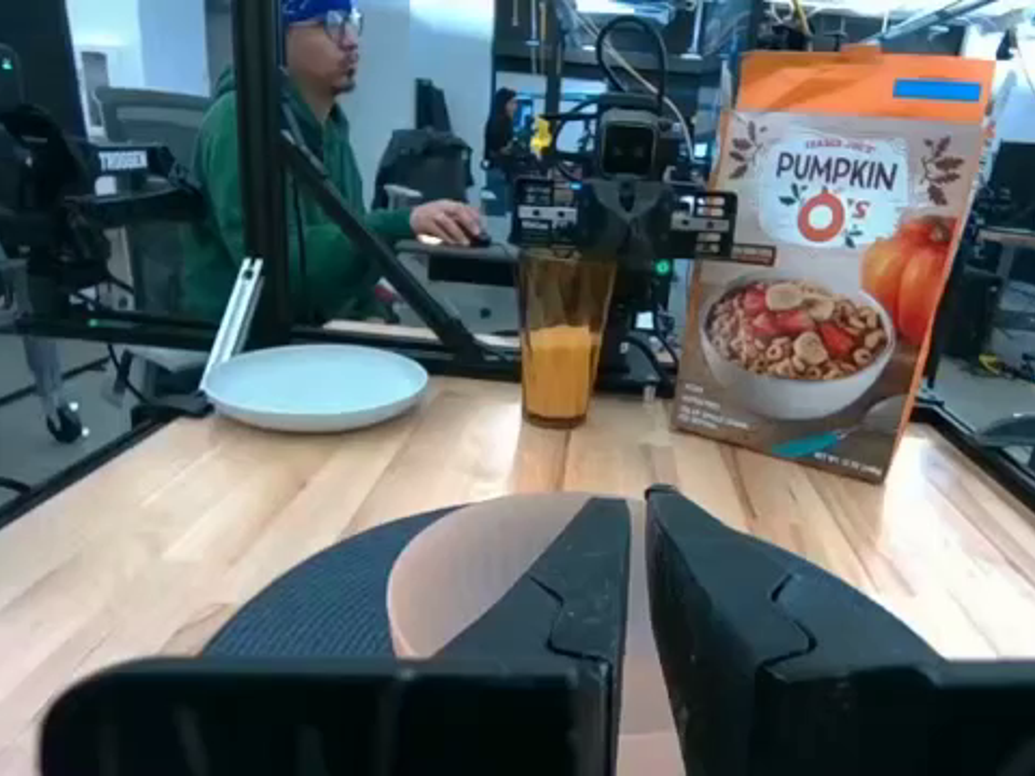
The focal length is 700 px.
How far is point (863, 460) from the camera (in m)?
0.59
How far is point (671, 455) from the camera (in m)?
0.61
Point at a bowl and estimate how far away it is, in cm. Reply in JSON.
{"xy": [777, 397], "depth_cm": 61.4}
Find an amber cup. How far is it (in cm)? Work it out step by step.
Location: (566, 283)
Edges: (554, 425), (568, 251)
Apparent size = √((568 - 554)² + (425 - 251)²) = 175 px
Physical size ≈ 15.9 cm
Depth = focal length · physical size / apparent size = 700 · 15.9 / 175 = 63.6 cm
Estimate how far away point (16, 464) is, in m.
2.65
